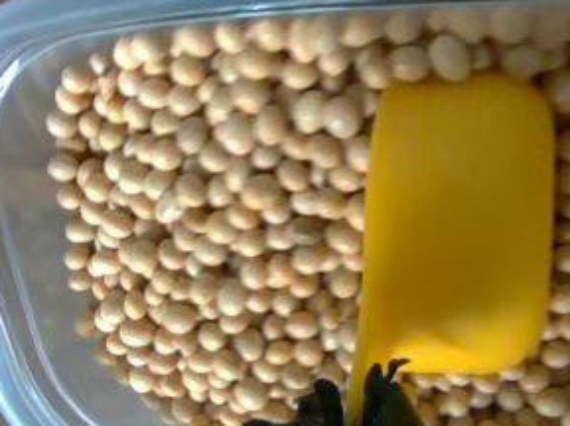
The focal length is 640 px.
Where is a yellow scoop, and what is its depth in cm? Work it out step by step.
Position in the image: (460, 184)
Edge pixels: (446, 371), (470, 80)
Apparent span = √((470 - 446)² + (371 - 80)²) = 292 px
Actual span ≈ 5.3 cm
Depth = focal length × actual span / apparent span = 640 × 5.3 / 292 = 11.6 cm
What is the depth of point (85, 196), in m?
0.14
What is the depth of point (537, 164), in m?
0.11
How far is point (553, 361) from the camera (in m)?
0.13
